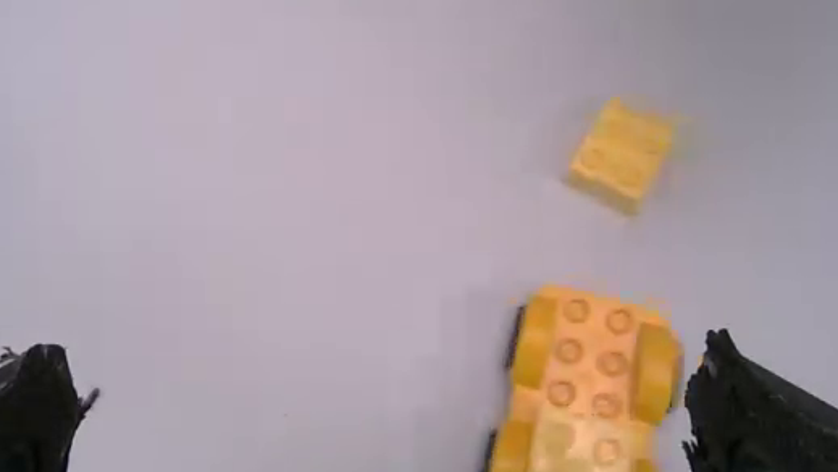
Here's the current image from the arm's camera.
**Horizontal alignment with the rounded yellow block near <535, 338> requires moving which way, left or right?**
Right.

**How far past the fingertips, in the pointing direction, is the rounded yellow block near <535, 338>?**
0.107 m.

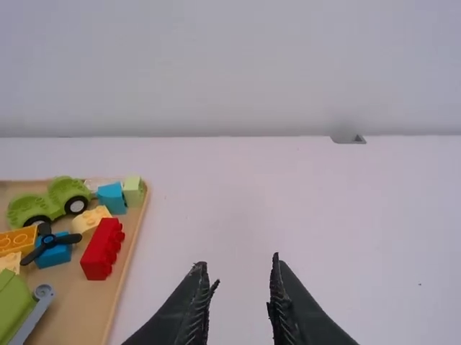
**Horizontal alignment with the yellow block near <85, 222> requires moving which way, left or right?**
Left.

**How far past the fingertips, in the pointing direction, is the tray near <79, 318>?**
0.111 m.

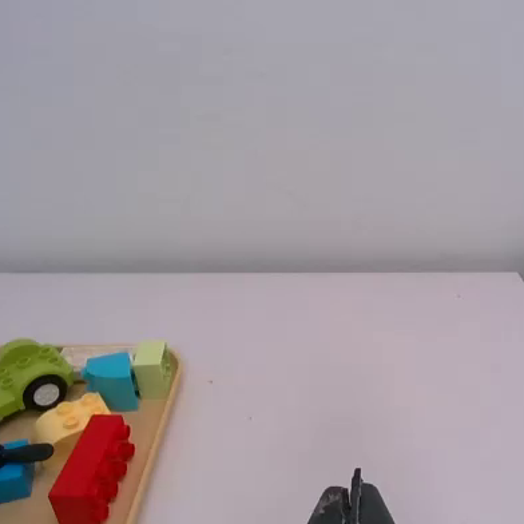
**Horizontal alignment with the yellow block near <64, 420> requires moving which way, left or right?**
Left.

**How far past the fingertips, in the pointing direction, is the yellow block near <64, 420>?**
0.205 m.

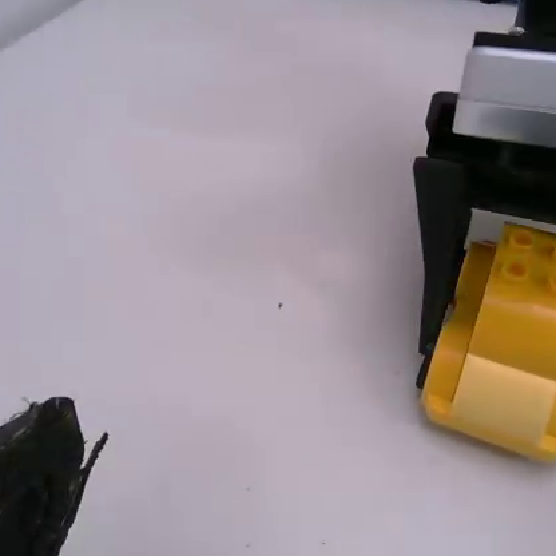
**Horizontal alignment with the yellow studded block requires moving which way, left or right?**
Right.

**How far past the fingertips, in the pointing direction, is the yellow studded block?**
0.073 m.

